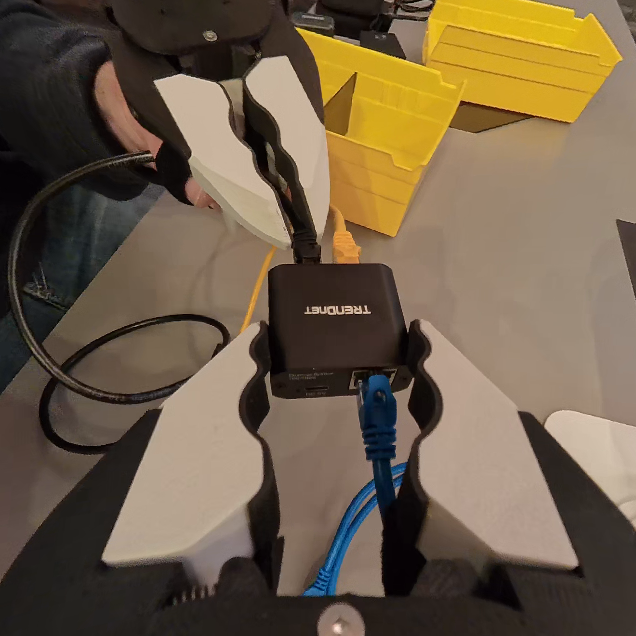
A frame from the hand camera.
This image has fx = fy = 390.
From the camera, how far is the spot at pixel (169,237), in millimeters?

448 mm

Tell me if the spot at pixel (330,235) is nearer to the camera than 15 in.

no

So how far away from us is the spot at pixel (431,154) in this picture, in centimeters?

39.4 cm

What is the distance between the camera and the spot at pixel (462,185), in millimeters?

560 mm

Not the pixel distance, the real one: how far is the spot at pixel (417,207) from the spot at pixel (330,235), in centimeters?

13.2 cm

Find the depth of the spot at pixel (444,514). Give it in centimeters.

6.3 cm

